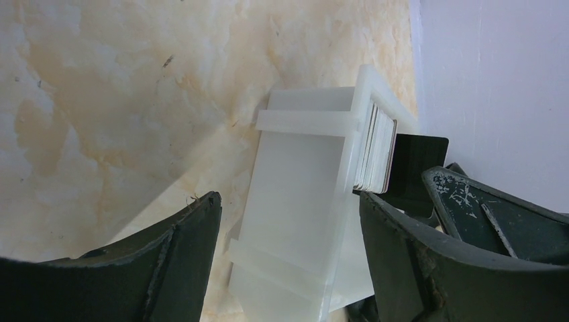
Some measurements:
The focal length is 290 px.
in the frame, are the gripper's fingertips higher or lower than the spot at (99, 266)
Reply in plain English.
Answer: In the frame, the gripper's fingertips appear higher than the spot at (99, 266).
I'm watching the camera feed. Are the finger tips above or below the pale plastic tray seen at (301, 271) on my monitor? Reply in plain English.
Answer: The finger tips appear above the pale plastic tray seen at (301, 271) in the image.
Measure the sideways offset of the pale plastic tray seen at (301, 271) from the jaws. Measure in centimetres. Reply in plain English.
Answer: Roughly 0.7 cm to the right for the pale plastic tray seen at (301, 271).
